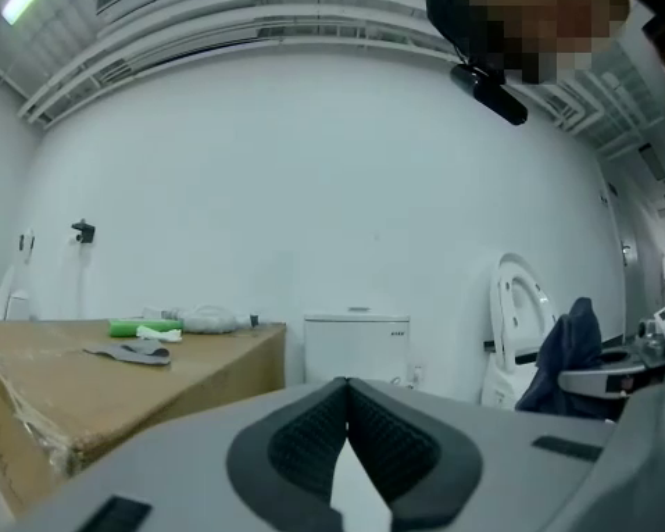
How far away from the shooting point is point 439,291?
900 mm

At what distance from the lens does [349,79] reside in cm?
111.0

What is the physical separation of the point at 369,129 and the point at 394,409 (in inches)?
49.87

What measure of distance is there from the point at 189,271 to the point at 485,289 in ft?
4.71

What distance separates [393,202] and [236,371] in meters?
0.92

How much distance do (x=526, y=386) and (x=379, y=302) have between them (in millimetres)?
717

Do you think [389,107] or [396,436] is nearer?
[396,436]

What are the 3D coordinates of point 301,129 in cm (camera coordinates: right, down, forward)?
(-16.9, -72.9, 101.6)

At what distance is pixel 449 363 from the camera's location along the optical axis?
0.85 meters

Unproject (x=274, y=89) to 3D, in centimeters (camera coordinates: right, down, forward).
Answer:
(-37.2, -109.5, 107.4)

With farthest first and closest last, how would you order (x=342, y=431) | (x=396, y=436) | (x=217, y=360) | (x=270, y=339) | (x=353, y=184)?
(x=353, y=184)
(x=270, y=339)
(x=217, y=360)
(x=342, y=431)
(x=396, y=436)

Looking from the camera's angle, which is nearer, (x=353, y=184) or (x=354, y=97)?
(x=353, y=184)

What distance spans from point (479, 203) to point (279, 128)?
45.82 inches

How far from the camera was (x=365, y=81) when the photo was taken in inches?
43.82

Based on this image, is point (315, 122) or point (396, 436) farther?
point (315, 122)

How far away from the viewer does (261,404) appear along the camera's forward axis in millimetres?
80

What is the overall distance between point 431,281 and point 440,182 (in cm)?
53.6

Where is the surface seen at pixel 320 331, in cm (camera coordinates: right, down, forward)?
(-4.1, 20.7, 64.6)

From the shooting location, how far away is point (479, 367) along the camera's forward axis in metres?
0.85

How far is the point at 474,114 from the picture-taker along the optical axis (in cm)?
111.7

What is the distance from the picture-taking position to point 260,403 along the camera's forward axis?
82 millimetres

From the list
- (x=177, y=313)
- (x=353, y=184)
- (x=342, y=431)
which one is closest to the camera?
(x=342, y=431)

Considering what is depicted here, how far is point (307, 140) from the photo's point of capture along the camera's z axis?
1003mm
